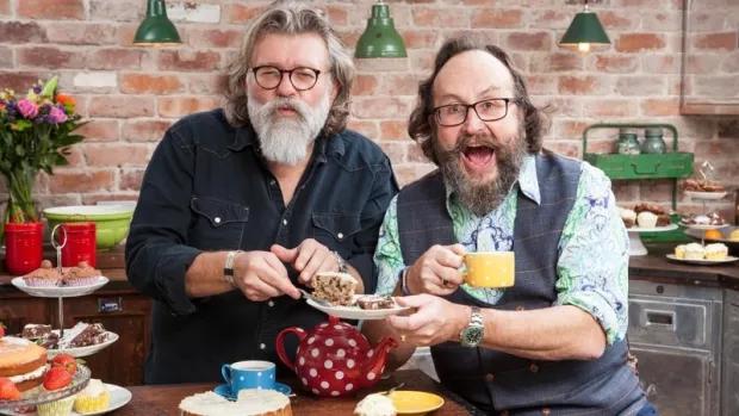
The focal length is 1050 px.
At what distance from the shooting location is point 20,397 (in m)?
1.88

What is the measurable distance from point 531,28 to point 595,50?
0.33m

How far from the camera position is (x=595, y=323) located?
2.27 meters

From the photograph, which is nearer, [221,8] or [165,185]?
[165,185]

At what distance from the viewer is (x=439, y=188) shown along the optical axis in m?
2.57

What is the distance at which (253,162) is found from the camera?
8.68 ft

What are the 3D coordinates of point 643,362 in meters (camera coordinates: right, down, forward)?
(1.09, 0.62, 4.18)

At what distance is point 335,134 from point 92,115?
6.22ft

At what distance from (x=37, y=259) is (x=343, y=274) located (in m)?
2.00

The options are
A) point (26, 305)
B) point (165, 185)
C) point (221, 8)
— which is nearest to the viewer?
point (165, 185)

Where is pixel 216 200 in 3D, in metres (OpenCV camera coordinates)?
(-0.38, -0.02, 2.58)

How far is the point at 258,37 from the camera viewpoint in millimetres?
2566

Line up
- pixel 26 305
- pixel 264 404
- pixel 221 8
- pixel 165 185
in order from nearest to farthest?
pixel 264 404
pixel 165 185
pixel 26 305
pixel 221 8

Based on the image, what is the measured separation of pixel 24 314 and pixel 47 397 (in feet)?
6.46

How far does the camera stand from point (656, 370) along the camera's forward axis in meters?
4.15

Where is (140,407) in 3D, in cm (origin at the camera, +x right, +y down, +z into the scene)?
(-48, 42, 219)

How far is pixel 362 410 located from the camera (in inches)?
81.6

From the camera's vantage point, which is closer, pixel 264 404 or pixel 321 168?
pixel 264 404

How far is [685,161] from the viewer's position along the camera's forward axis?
488cm

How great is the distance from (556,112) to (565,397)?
8.71 feet

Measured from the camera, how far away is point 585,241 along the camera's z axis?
2.34 m

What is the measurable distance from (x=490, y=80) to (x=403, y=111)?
7.23 ft
